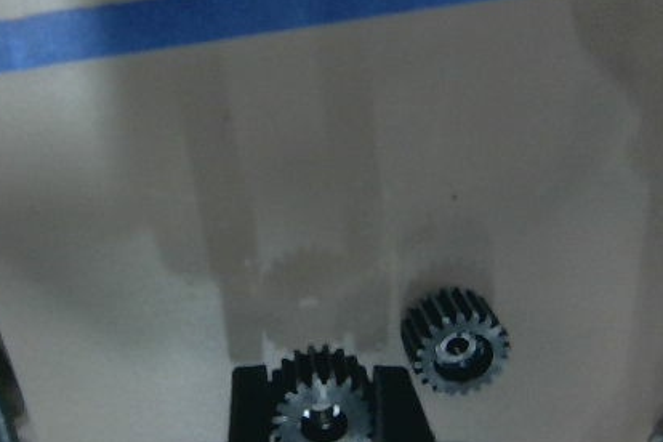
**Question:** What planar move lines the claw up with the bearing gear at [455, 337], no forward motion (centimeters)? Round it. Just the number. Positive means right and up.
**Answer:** [3, 2]

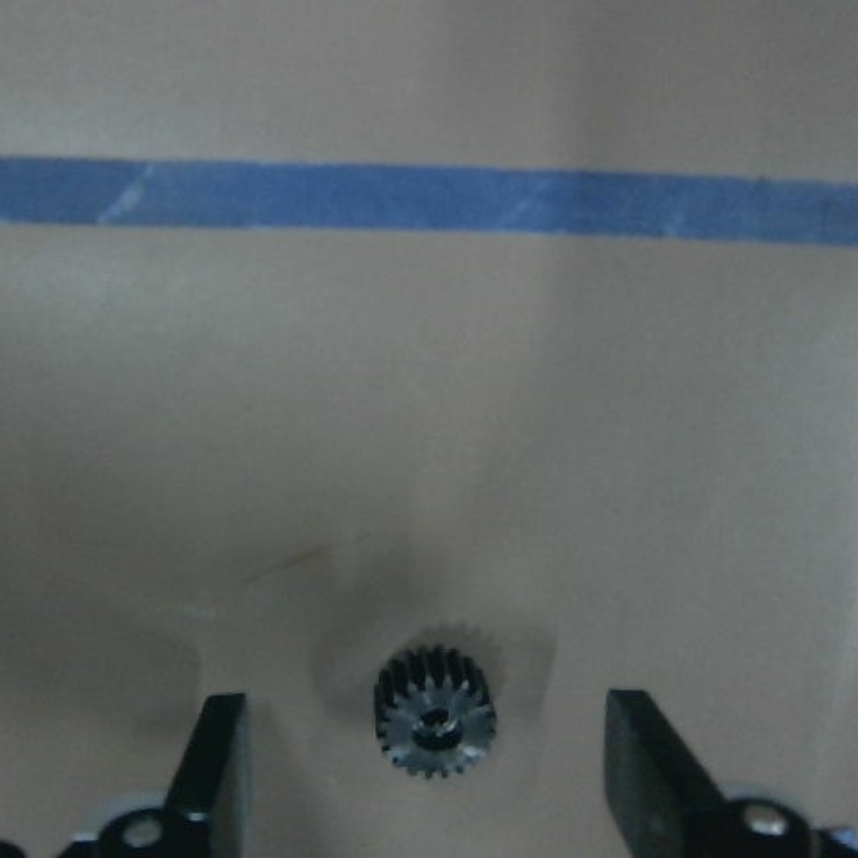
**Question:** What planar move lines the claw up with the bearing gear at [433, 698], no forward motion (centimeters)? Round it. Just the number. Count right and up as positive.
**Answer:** [0, 1]

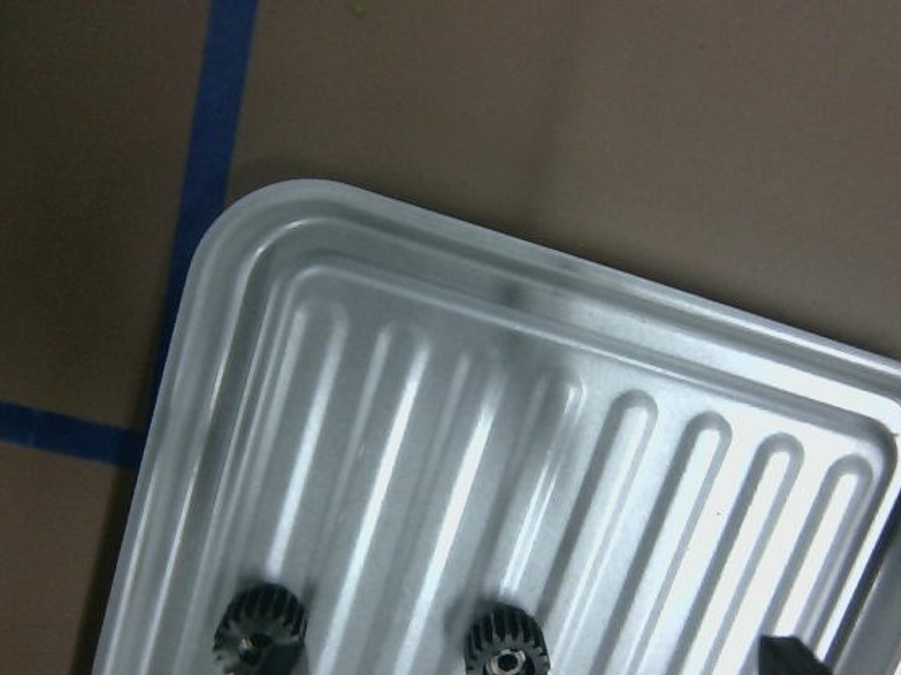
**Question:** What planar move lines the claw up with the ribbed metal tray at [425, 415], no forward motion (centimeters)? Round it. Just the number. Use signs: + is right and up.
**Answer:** [-2, 5]

